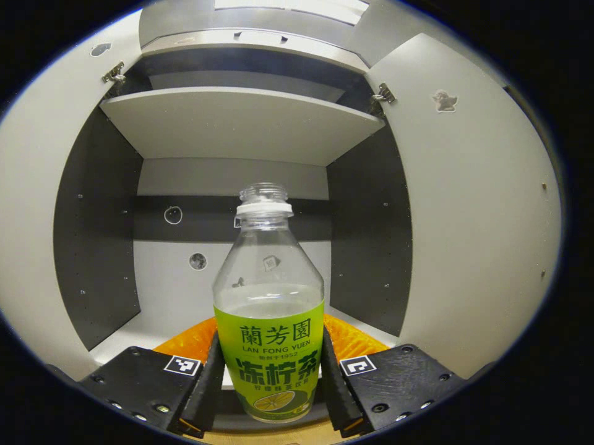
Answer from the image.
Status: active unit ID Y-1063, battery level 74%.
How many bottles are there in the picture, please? One bottle
pixel (x=334, y=281) or the open white cabinet at pixel (x=241, y=123) nearer to camera the open white cabinet at pixel (x=241, y=123)
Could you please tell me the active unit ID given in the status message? The active unit ID is Y-1063.
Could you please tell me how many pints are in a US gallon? There are 8 US pints in one US gallon.
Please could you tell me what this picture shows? It shows a gripper holding an uncapped plastic bottle in front of an open, empty-looking cabinet.
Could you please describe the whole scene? A clear plastic bottle with a green label is held between the jaws of a gripper, and its cap is off. Behind it is an open cabinet with white doors, a shelf and dark grey side panels. The view is rounded by a wide-angle lens, with black corners around the edges.
Tell me how far into the scene the green label at pixel (x=268, y=321) sits, measured from the camera. Use metres. 0.075 m
Find the depth of pixel (x=385, y=277). Use metres. 0.299 m
i need the depth for pixel (x=323, y=273)
Use metres. 0.471 m
